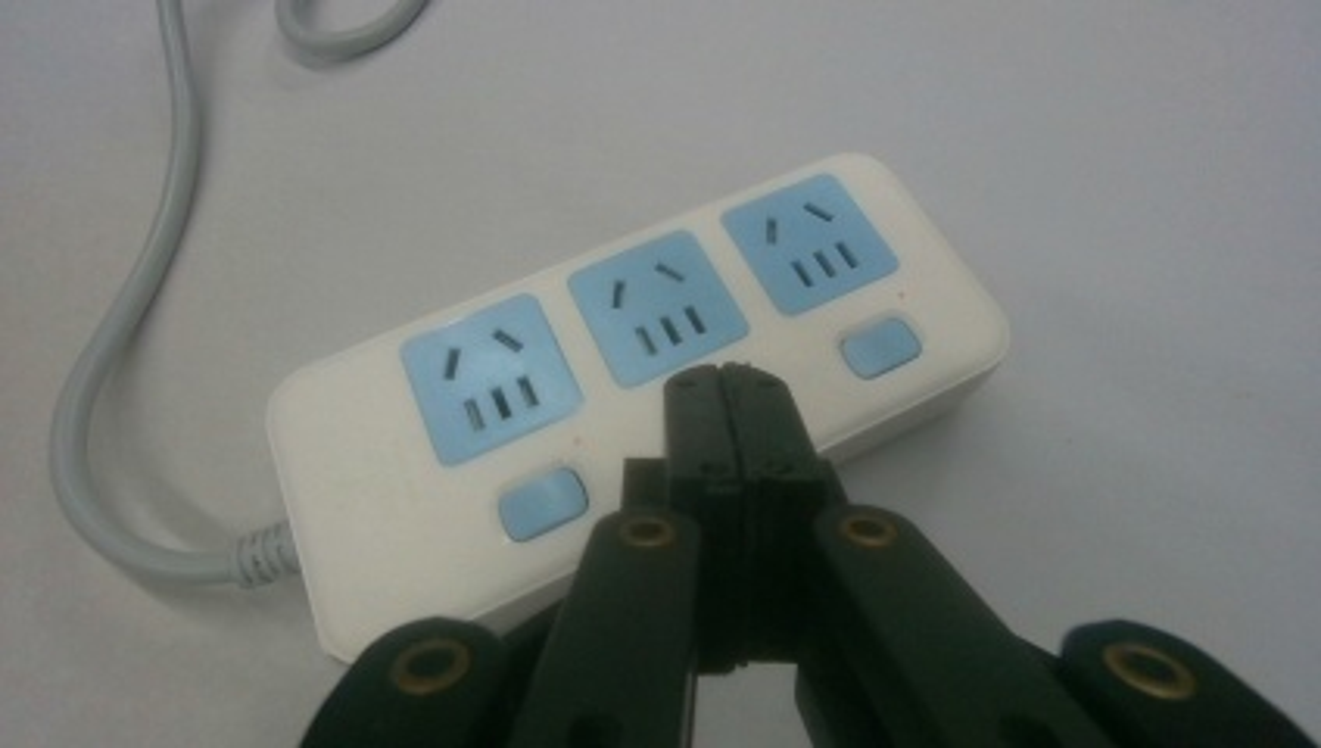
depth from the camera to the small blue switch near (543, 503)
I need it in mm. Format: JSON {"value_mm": 142}
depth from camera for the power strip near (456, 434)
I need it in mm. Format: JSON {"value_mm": 148}
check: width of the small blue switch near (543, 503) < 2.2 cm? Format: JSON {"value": true}
